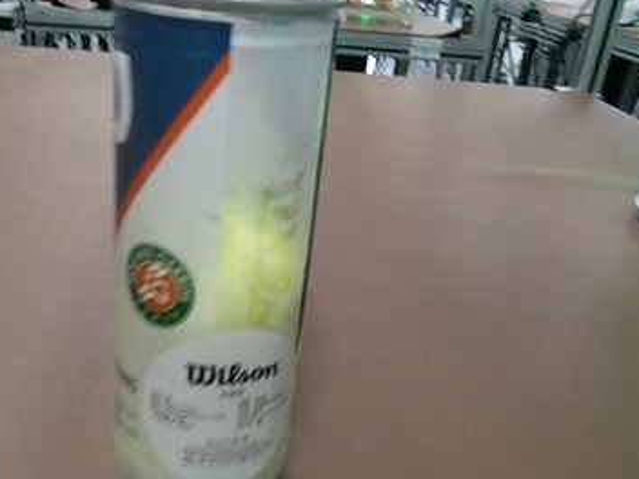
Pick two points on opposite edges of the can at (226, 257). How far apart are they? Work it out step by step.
True span ≈ 6.5 cm
Endpoints: (117, 257), (309, 257)
Apparent span = 309 − 117 = 192 px
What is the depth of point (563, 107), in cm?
111.9
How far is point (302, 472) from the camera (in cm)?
32.9
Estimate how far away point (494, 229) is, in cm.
62.4
